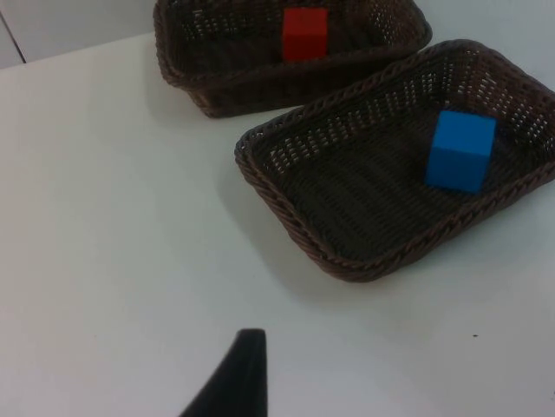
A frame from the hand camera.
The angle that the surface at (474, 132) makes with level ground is 1 degree.
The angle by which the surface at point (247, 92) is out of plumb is 17 degrees.
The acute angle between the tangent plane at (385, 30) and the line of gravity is 29 degrees.
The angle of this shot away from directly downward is 41 degrees.
